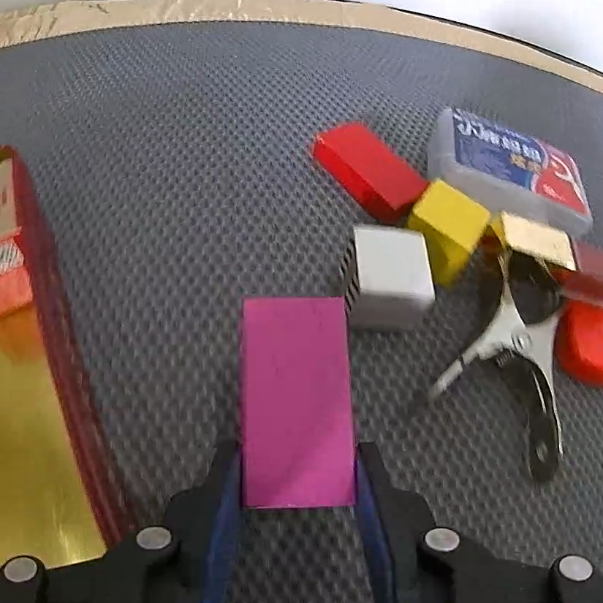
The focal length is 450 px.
To get the pink block near 294,374 onto the red block near 378,179, is the required image direction down or up?
up
The red block near 378,179 is fixed in place. Closer to the camera or farther from it: which way does the pink block near 294,374 have to go to reach it?
farther
